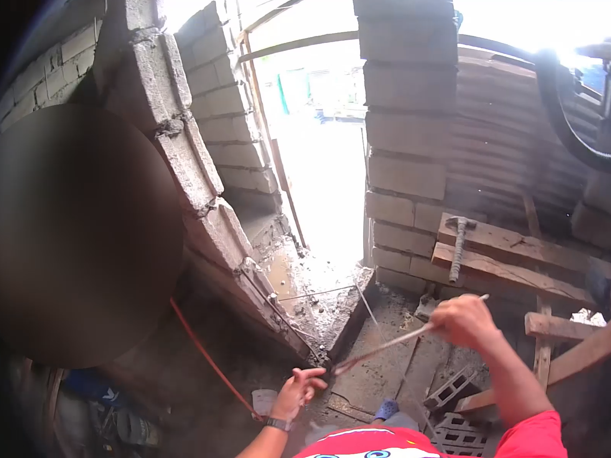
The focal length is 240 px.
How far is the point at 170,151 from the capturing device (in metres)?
0.40

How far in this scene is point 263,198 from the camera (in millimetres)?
1812

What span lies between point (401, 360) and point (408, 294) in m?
0.53

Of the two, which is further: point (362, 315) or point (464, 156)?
point (362, 315)

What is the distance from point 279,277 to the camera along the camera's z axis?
1.68 metres

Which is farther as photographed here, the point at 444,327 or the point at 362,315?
the point at 362,315

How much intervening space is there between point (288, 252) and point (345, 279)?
19.16 inches

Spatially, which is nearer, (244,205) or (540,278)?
(540,278)

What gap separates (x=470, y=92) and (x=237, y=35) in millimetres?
1266

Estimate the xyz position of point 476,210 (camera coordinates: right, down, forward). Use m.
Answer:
(0.843, -0.096, 0.942)

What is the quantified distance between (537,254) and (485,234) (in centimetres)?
24.1

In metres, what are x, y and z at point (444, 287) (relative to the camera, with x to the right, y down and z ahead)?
(0.979, 0.428, 1.434)

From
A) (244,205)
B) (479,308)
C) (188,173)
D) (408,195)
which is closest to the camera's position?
(479,308)

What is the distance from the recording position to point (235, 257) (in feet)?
2.09

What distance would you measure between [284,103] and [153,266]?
625.5 cm

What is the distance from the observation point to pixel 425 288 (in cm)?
148.5

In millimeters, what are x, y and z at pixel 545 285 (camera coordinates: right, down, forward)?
(769, 189, 443)

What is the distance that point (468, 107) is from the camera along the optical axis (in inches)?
28.35

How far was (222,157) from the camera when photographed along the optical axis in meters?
1.72

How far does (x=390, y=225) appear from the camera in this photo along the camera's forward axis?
1298mm

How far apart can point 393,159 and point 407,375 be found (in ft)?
4.12

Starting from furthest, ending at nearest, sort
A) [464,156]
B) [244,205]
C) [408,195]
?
[244,205]
[408,195]
[464,156]

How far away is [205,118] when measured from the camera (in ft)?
4.89
